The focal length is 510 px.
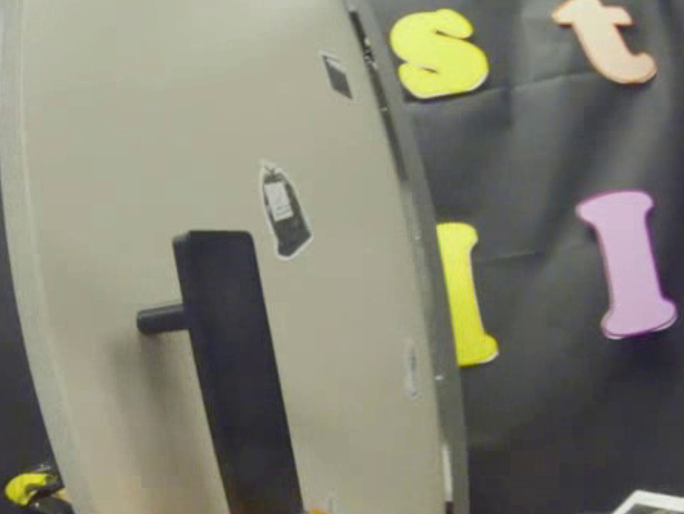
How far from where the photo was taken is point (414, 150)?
0.476 meters

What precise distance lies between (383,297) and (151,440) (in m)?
0.250

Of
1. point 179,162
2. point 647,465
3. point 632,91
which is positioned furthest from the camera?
point 632,91

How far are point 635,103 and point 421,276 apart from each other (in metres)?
0.976

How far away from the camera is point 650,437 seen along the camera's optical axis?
811 mm

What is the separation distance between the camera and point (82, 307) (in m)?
0.113

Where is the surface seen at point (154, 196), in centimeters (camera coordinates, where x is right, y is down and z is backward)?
(-5.9, -2.4, -15.1)

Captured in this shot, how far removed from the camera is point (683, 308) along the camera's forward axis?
2.871ft

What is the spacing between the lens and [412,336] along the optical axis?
0.410 metres

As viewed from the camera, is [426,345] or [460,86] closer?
[426,345]

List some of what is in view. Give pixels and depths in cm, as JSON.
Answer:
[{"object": "cabinet door", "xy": [188, 146], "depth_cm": 17.5}]

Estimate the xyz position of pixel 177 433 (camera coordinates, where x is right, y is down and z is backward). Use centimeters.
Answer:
(-4.8, 5.8, -13.1)

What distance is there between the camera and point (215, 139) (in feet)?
0.638

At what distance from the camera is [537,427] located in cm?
86.7

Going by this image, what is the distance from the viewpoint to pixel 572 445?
2.768 ft

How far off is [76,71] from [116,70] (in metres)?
0.021

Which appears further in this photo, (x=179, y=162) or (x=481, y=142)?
(x=481, y=142)
